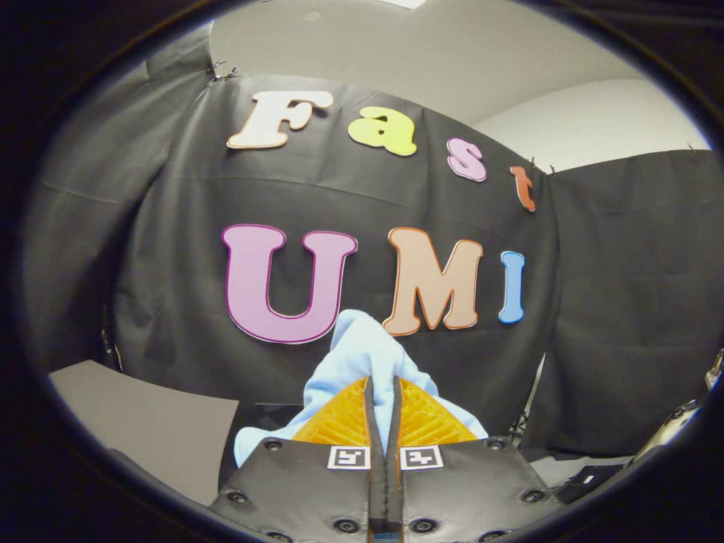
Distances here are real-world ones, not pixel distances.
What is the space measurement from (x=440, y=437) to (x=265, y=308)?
1.650 feet

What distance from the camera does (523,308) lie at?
2.468ft

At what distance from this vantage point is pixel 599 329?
645 mm

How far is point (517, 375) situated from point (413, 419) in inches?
36.45

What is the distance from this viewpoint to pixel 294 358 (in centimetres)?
51.7

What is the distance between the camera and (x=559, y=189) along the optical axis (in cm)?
94.2

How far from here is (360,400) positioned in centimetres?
10.5

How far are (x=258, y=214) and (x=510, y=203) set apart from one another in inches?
33.89

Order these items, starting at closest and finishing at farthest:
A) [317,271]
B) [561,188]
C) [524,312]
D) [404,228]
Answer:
[317,271] < [404,228] < [524,312] < [561,188]

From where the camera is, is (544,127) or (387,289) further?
(544,127)

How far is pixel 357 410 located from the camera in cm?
9.5

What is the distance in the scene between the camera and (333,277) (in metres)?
0.54

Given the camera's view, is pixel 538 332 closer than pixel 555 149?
Yes

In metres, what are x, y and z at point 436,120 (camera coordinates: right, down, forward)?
(0.256, -0.661, 0.735)

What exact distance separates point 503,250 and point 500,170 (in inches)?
15.93

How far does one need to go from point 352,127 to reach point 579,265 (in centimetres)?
112.7

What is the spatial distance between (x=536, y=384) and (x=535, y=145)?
71.13 inches

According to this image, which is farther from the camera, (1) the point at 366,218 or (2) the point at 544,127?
(2) the point at 544,127

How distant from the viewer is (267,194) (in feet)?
1.72

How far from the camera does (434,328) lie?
2.005 feet

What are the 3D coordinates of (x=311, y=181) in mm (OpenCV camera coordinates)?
(-128, -249, 555)

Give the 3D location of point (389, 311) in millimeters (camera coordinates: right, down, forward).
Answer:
(64, 107, 571)

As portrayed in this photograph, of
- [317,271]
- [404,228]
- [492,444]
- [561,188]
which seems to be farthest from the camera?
[561,188]
